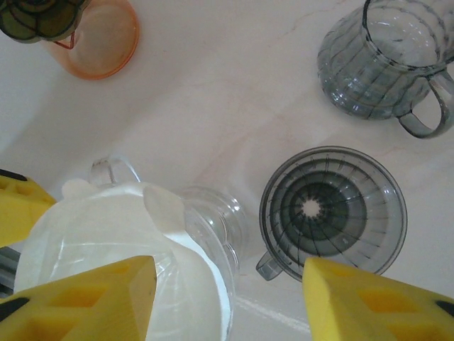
- If you swept your eyes up from the bottom edge of the picture, which of the orange translucent cup or the smoke-gray dripper would you come to first?
= the smoke-gray dripper
- Working rightmost-first in the camera view, which should be grasped before the other, the smoke-gray dripper or the orange translucent cup?
= the smoke-gray dripper
- If the orange translucent cup and the smoke-gray dripper traded places in a tray, with the smoke-gray dripper moving to where the orange translucent cup is, which way in the image would the smoke-gray dripper move, left or right?
= left
